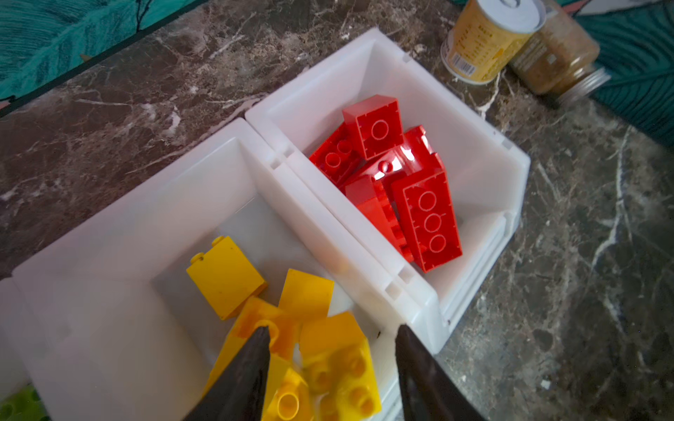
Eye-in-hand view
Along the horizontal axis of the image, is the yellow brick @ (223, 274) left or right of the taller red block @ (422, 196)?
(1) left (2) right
1
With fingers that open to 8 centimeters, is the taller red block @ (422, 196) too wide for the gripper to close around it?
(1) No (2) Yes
1
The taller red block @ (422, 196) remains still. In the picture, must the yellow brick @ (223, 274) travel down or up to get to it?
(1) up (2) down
1
